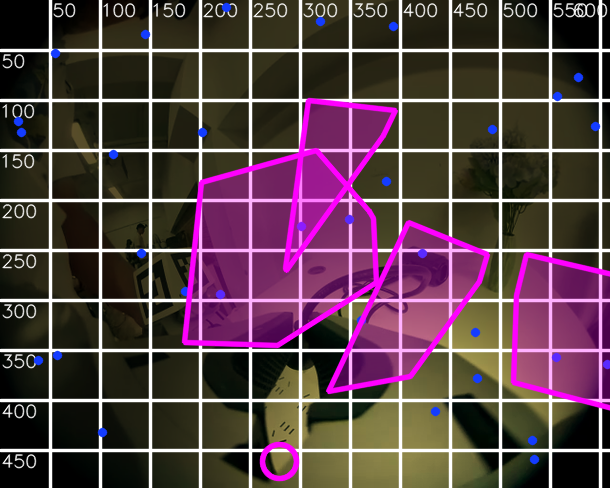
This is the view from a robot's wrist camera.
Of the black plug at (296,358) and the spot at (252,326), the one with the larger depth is the black plug at (296,358).
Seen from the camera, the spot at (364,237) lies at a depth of 47.8 cm.
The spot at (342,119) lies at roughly 39.1 cm from the camera.
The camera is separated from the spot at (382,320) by 24.1 cm.
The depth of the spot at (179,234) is 265.0 cm.
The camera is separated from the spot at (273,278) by 81.2 cm.
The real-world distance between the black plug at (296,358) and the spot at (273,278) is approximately 74.1 cm.
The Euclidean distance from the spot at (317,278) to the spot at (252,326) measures 40.5 cm.
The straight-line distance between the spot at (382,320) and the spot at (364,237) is 29.5 cm.
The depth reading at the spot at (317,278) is 47.0 cm.
